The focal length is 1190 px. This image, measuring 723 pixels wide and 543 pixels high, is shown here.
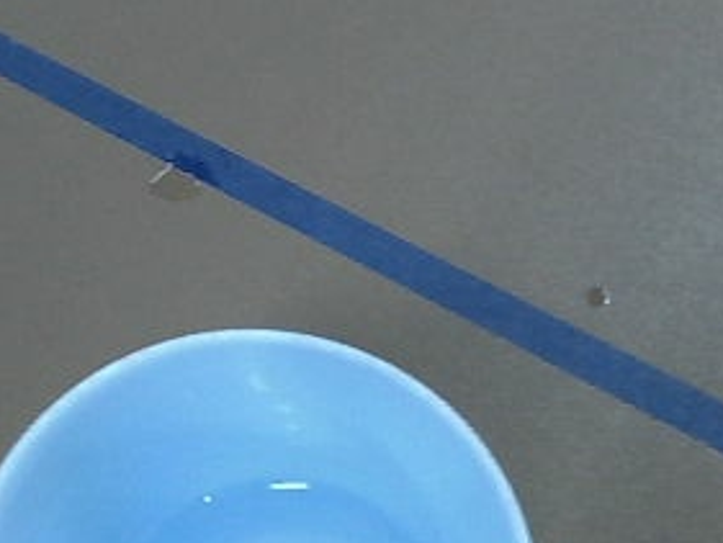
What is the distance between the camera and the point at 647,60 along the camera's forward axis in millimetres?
288

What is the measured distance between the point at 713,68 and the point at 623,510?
109 mm

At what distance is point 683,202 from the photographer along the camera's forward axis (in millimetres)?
270

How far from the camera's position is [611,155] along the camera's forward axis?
276 millimetres

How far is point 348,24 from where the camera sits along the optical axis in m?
0.296

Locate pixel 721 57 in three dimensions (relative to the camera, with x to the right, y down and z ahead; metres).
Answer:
(0.083, -0.049, 0.287)

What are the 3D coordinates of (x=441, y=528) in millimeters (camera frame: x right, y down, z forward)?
(13, 42, 191)

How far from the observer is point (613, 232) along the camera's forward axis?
26.7 cm

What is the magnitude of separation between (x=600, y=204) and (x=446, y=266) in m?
0.037

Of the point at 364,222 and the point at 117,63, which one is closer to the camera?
the point at 364,222

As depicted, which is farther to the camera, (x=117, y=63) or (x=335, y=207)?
(x=117, y=63)

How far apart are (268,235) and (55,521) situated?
10.8 centimetres

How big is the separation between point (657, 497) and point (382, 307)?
7.0 cm

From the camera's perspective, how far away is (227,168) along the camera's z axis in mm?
278

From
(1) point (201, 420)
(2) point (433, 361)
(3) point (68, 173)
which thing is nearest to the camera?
(1) point (201, 420)

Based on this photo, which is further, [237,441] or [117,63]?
[117,63]

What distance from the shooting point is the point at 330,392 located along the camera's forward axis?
176 millimetres

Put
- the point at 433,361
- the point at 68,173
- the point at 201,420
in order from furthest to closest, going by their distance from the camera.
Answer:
the point at 68,173 > the point at 433,361 > the point at 201,420

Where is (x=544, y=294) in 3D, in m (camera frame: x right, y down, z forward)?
(0.039, 0.005, 0.261)

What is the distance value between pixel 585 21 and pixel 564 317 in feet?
0.254

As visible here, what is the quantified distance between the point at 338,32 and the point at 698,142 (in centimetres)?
8.8

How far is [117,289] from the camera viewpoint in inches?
10.44

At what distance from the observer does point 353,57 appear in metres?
0.291
